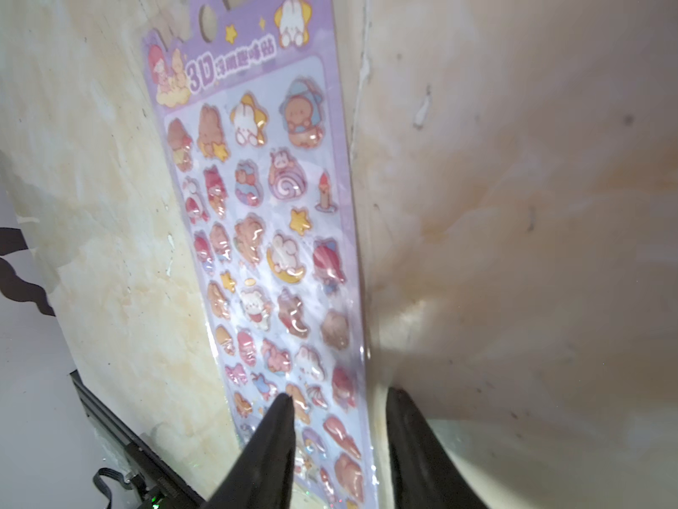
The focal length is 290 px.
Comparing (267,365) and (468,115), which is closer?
(468,115)

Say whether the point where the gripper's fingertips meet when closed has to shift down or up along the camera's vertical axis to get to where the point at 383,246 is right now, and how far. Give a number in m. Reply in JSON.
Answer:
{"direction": "up", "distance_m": 0.051}

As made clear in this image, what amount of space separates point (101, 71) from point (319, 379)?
17.7cm

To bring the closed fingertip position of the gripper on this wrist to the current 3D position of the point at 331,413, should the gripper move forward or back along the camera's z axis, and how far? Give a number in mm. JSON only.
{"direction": "forward", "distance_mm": 22}

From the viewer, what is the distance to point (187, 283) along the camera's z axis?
159 mm

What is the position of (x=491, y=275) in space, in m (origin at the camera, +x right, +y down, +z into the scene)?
(0.036, 0.004, 0.068)

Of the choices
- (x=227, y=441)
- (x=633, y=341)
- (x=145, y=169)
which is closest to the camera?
(x=633, y=341)

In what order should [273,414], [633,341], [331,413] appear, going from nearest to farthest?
1. [633,341]
2. [273,414]
3. [331,413]

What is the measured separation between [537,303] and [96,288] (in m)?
0.326

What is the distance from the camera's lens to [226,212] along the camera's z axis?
0.390 ft

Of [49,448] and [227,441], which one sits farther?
[49,448]

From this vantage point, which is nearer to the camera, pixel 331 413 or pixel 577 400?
pixel 577 400

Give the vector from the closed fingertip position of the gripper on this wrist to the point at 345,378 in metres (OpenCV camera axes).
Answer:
(0.000, -0.006, 0.011)

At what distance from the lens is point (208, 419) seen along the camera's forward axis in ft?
0.652

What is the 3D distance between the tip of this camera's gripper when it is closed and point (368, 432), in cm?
2.1

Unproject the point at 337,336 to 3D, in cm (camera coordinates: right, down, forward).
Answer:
(-0.1, 2.7, 10.4)

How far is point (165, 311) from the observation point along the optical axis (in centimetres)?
18.8

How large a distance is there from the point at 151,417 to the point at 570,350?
0.342 metres

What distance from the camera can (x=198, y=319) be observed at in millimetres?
163

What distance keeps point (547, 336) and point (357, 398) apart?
67 millimetres

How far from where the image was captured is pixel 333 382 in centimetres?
11.2

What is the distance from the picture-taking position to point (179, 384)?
0.210 m

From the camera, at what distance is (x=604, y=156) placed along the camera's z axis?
0.165 feet

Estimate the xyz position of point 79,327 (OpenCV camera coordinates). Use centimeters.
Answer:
(-31.1, 8.2, 34.8)

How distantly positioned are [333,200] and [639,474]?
9.4 centimetres

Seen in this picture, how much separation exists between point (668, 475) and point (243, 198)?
0.134 metres

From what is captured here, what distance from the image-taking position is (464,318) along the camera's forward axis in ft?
0.244
